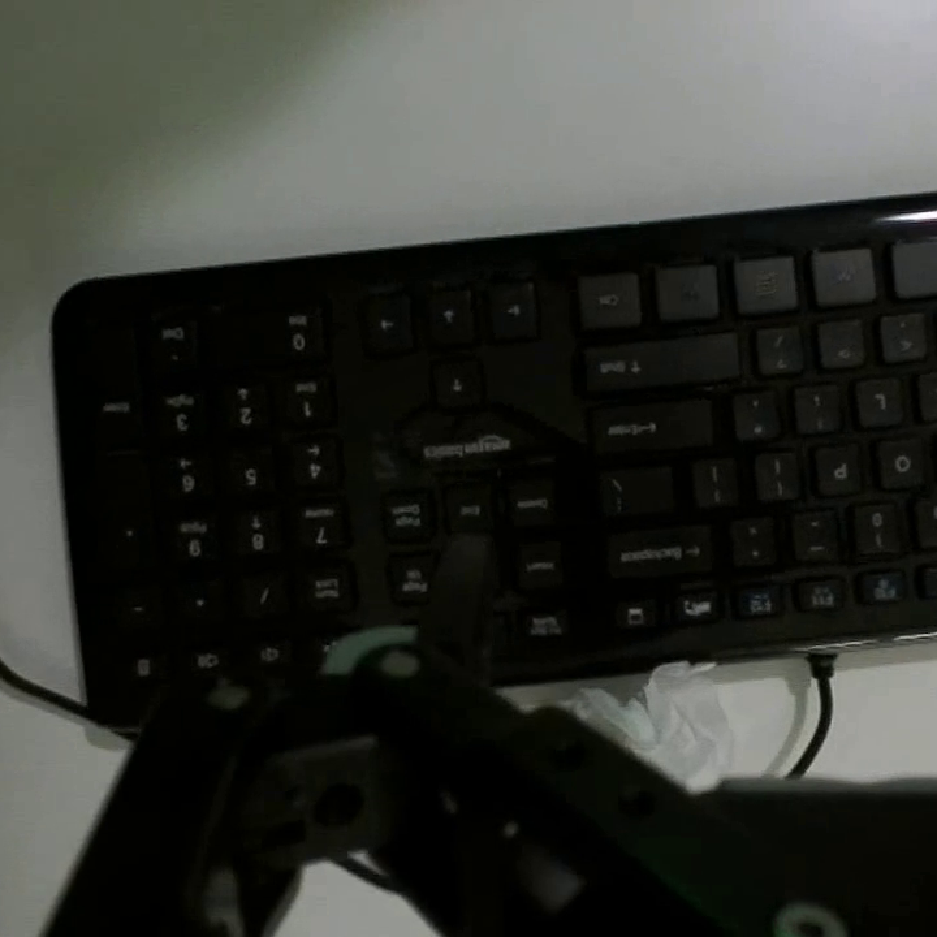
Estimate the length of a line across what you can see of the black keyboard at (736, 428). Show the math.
Physical size ≈ 13.5 cm
Edge pixels: (714, 218), (761, 655)
Size in the image = √((761 − 714)² + (655 − 218)²) = 440 px
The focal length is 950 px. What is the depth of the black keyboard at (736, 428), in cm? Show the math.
Depth = focal length × physical size ÷ size in the image = 950 × 13.5 ÷ 440 = 29.1 cm
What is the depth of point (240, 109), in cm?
30.0
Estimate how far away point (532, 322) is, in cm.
28.9
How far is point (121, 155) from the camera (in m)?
0.301
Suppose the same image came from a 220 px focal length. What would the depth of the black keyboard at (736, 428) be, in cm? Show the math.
Depth = focal length × physical size ÷ size in the image = 220 × 13.5 ÷ 440 = 6.8 cm
